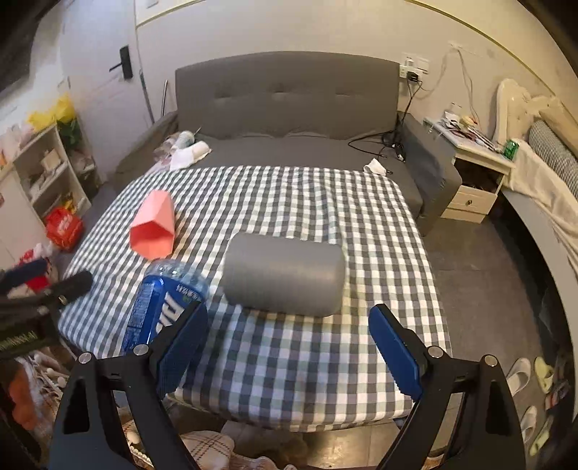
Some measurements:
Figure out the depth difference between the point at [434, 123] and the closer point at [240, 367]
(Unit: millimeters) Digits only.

691

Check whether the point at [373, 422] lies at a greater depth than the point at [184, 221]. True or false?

false

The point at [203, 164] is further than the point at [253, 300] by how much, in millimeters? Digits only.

668

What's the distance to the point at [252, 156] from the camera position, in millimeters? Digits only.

874

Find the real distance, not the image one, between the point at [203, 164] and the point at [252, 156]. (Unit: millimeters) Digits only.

216

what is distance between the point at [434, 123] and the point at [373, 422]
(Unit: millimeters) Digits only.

1285

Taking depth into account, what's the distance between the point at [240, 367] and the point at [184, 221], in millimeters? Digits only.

233

